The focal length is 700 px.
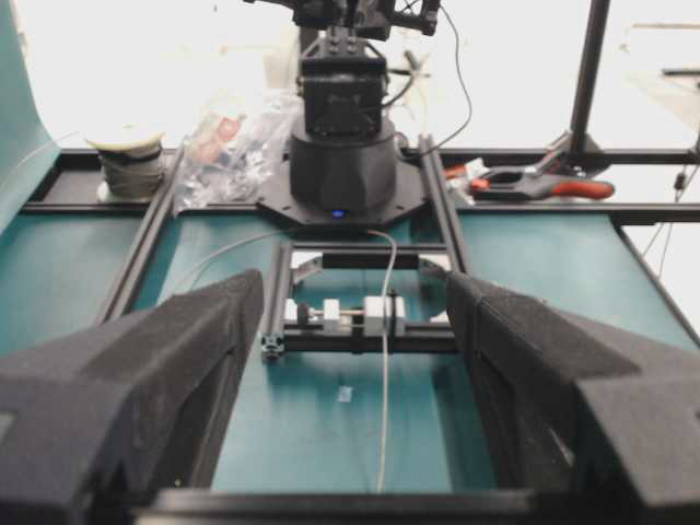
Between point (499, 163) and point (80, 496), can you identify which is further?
point (499, 163)

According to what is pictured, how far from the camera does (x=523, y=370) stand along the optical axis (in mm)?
111

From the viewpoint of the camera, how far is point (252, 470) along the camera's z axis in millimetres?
480

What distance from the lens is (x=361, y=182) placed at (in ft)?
2.463

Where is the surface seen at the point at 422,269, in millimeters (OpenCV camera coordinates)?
(83, 11, 678)

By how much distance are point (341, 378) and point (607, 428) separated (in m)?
0.483

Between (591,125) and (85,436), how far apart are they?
1.104 m

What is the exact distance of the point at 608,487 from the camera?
86mm

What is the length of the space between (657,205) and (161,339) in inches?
32.08

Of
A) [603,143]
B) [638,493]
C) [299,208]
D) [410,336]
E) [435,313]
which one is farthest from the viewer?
[603,143]

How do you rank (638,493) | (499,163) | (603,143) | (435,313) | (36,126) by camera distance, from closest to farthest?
1. (638,493)
2. (435,313)
3. (36,126)
4. (499,163)
5. (603,143)

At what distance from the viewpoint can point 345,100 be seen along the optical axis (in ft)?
2.330

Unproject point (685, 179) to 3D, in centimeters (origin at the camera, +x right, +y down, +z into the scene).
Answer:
(44.1, -9.9, 88.1)

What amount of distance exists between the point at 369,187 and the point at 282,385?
281 mm

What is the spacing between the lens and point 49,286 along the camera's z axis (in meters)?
0.672

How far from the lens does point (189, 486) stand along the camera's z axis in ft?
0.438

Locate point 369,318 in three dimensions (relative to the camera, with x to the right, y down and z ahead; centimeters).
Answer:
(2.5, 4.8, 55.4)

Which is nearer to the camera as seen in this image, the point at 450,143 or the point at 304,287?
the point at 304,287

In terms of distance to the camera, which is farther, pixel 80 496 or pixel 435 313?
pixel 435 313

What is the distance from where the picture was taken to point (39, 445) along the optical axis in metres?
0.090

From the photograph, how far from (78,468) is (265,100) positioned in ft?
2.839

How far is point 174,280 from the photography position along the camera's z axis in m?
0.682

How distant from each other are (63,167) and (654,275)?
2.355ft
